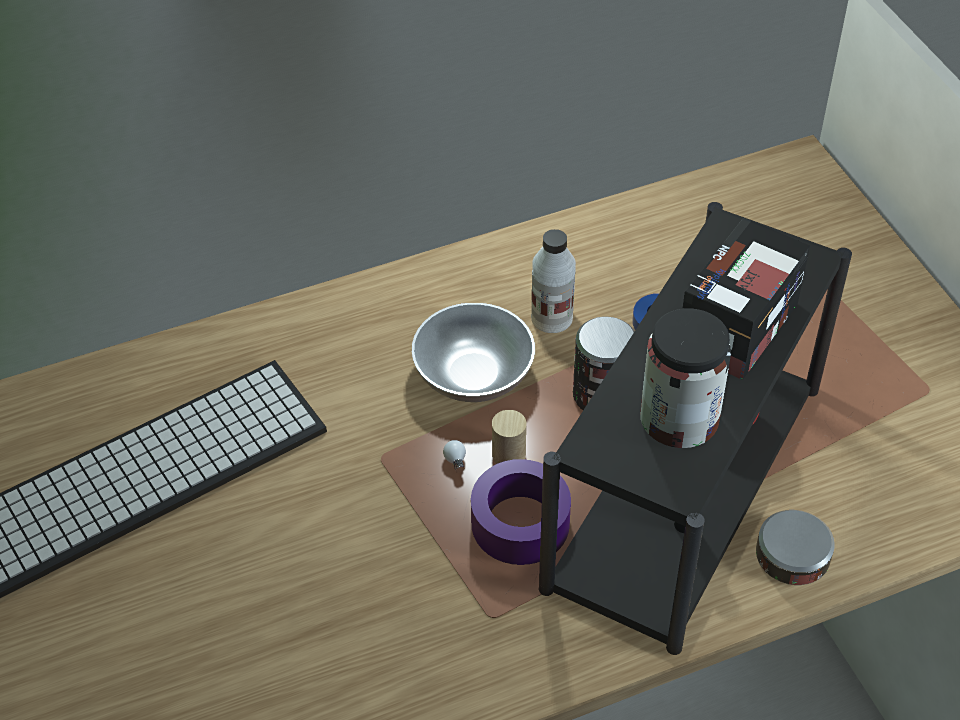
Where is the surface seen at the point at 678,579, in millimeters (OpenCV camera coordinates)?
(204, 225, 1599)

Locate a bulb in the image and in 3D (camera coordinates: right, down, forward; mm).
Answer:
(455, 454), at (-29, 113, 1857)

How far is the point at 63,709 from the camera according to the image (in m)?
1.669

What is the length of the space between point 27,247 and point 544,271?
1875 millimetres

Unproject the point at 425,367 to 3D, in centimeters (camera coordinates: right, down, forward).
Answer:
(-6.8, 0.9, 194.9)

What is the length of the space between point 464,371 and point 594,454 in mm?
419

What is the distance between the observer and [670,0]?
13.199ft

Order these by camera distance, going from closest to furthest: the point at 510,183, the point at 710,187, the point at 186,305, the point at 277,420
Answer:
the point at 277,420
the point at 710,187
the point at 186,305
the point at 510,183

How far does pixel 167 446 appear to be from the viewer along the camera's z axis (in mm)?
1878

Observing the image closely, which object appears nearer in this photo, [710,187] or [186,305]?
[710,187]

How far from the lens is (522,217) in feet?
11.506

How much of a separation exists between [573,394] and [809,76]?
2.141 m

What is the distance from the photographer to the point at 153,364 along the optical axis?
198.5 cm

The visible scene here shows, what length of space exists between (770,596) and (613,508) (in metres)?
0.204

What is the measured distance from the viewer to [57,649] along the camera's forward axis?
1.717 m

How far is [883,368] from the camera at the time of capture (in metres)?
1.968

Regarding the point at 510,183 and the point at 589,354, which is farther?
the point at 510,183

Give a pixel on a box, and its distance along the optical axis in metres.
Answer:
[750, 288], 1.600 metres

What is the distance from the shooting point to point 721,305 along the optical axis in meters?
1.585
